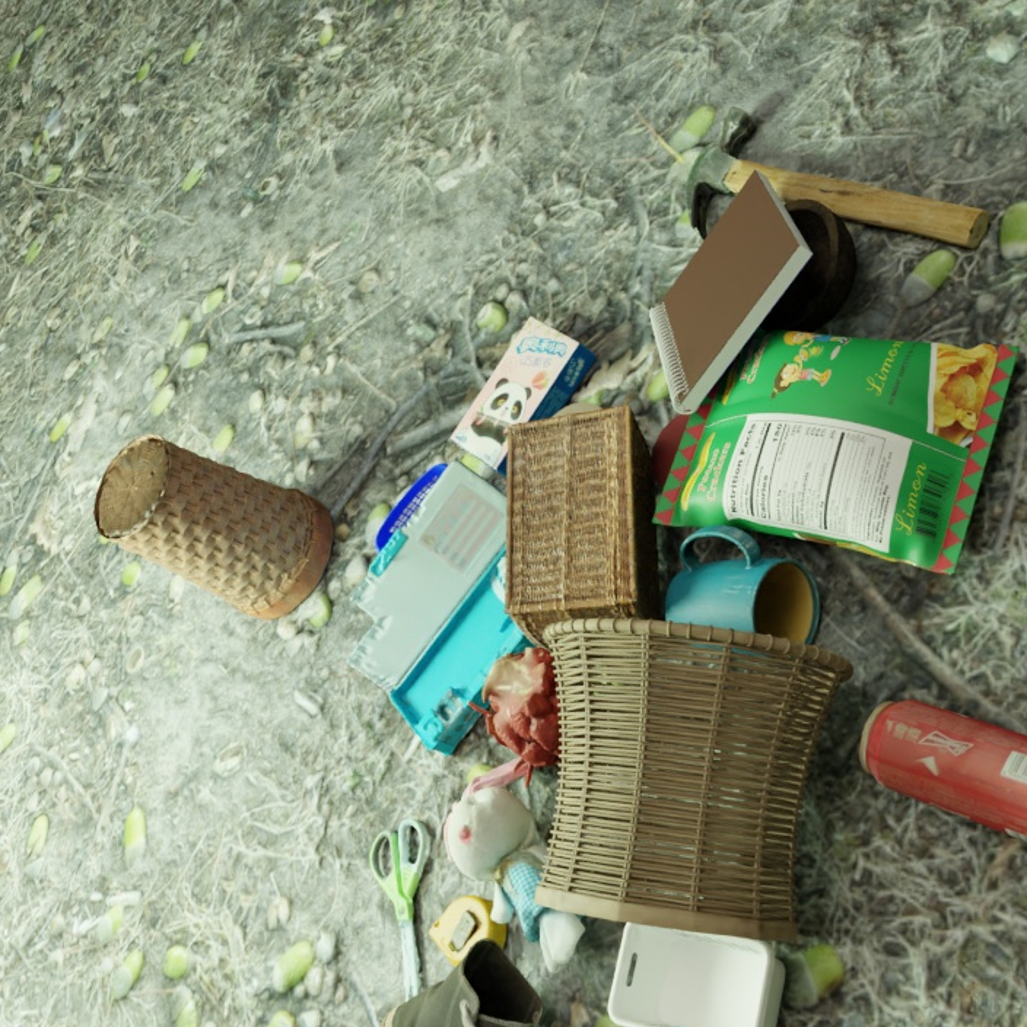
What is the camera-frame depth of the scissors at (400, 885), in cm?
121.0
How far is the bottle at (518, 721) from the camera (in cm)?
112.8
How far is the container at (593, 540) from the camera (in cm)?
115.3
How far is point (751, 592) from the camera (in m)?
1.03
